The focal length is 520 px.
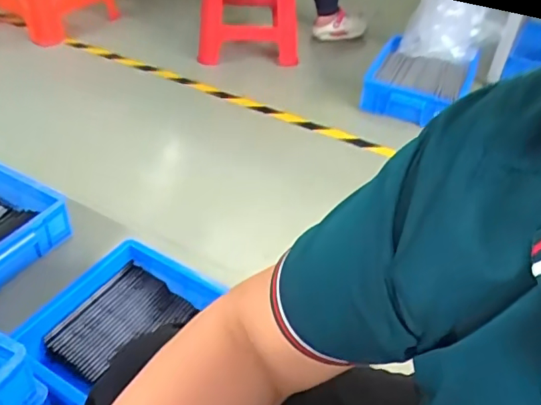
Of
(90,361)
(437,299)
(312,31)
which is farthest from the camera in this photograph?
(312,31)

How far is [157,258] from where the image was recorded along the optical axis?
41.20 inches

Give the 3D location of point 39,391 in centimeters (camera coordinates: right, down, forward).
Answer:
(-36.0, 29.5, 80.5)

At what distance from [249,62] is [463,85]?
874mm

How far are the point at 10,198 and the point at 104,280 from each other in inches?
19.58

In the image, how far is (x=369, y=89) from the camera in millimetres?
1446

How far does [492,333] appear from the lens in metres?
0.232

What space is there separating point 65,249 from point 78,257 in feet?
0.160

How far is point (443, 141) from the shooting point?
253 millimetres

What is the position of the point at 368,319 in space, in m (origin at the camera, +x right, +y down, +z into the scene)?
(0.062, 0.074, 0.327)

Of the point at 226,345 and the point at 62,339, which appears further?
the point at 62,339

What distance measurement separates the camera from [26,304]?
4.374ft

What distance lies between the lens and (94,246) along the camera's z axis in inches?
52.91

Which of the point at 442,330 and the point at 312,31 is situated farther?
the point at 312,31

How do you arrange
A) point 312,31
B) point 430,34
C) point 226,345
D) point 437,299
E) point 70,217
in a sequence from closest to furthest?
point 437,299 → point 226,345 → point 70,217 → point 430,34 → point 312,31

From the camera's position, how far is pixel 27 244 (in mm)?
1134

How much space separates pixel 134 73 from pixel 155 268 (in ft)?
5.127

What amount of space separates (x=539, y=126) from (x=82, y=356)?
35.49 inches

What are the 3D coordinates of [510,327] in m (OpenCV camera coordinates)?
(0.104, 0.054, 0.223)

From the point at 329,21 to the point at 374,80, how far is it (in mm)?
372

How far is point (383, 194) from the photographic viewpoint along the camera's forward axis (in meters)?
0.292

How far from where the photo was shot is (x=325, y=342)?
0.335 metres

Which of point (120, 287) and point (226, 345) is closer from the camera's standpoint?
point (226, 345)
